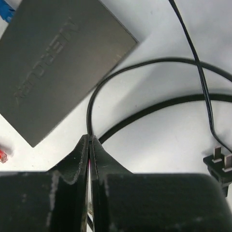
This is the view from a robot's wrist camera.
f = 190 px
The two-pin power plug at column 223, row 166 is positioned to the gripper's right.
